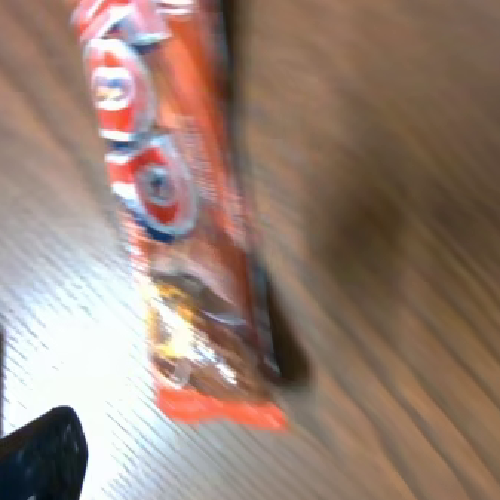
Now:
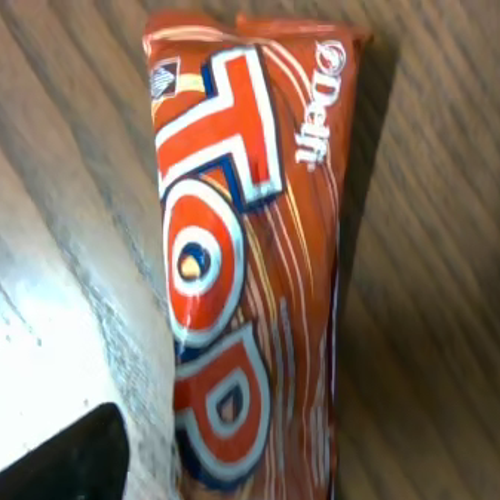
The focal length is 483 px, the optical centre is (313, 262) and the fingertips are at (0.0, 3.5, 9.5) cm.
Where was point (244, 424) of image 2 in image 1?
[172, 200]
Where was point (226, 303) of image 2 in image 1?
[140, 118]
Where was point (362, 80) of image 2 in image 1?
out of view
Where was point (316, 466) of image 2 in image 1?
[239, 236]
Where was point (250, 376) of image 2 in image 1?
[173, 168]
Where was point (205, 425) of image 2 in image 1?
[143, 195]
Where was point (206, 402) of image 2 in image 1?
[141, 180]
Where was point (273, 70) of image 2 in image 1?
out of view
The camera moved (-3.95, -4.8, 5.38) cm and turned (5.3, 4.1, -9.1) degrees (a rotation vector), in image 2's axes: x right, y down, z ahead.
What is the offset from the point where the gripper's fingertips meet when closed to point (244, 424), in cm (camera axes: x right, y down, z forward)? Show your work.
Same point in image 1: (172, 200)
Lens distortion: small
Corrected for the turn = (172, 200) rotated by (-5.3, -4.1, 9.1) degrees = (144, 219)
Shift in y = 219 - 424 = -205 px
Pixels from centre = 219 - 262 = -43 px
Depth = (focal length * move down - pixels from centre * move ahead) / shift = (483 * (-4.8) - (-43) * 5.38) / (-205) = (-2318.4 - (-231.34)) / (-205) = -2087.06 / (-205) = 10.2 cm
Right of the camera = (x - centre x) * depth / focal length = (244 - 313) * 10.2 / 483 = -1.5 cm
Down from the camera = (y - centre y) * depth / focal length = (424 - 262) * 10.2 / 483 = 3.4 cm
From the fingertips = (right, down, depth) - fingertips = (-1.5, 3.4, 10.2) - (0.0, 3.5, 9.5) = (-1.5, -0.1, 0.7) cm
If I closed now, would that point be between the fingertips? maybe
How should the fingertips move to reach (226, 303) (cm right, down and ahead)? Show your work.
Same point in image 1: (140, 118)
Lens distortion: small
Corrected for the turn = (140, 118) rotated by (-5.3, -4.1, 9.1) degrees = (127, 134)
Shift in y = 134 - 303 = -169 px
Pixels from centre = 134 - 262 = -128 px
Depth = (focal length * move down - pixels from centre * move ahead) / shift = (483 * (-4.8) - (-128) * 5.38) / (-169) = (-2318.4 - (-688.64)) / (-169) = -1629.76 / (-169) = 9.6 cm
Right of the camera = (x - centre x) * depth / focal length = (226 - 313) * 9.6 / 483 = -1.7 cm
Down from the camera = (y - centre y) * depth / focal length = (303 - 262) * 9.6 / 483 = 0.8 cm
From the fingertips = (right, down, depth) - fingertips = (-1.7, 0.8, 9.6) - (0.0, 3.5, 9.5) = (-1.7, -2.7, 0.1) cm
If I closed now, would that point be between the fingertips? no
